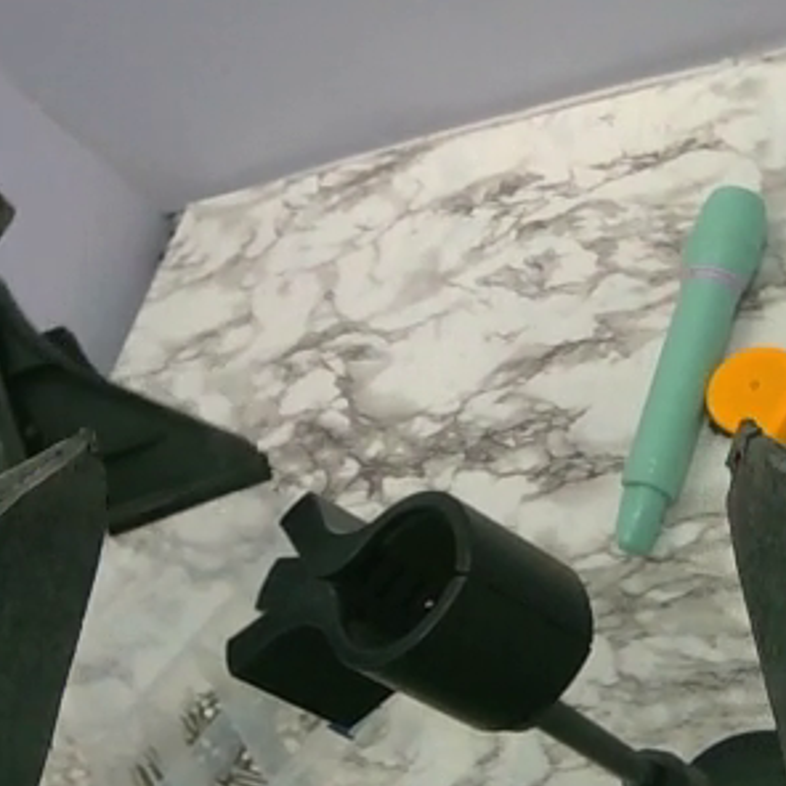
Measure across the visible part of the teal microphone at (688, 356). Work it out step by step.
Actual span ≈ 23.4 cm
Edge pixels: (623, 552), (744, 189)
Span in pixels = √((744 − 623)² + (552 − 189)²) = 383 px
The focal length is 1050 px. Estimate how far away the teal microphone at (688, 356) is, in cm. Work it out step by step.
Depth = focal length × actual span ÷ span in pixels = 1050 × 23.4 ÷ 383 = 64.2 cm
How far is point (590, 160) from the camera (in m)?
0.79
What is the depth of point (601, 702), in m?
0.55
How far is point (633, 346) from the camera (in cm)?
67.1
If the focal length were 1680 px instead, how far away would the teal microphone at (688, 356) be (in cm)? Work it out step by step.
Depth = focal length × actual span ÷ span in pixels = 1680 × 23.4 ÷ 383 = 102.6 cm
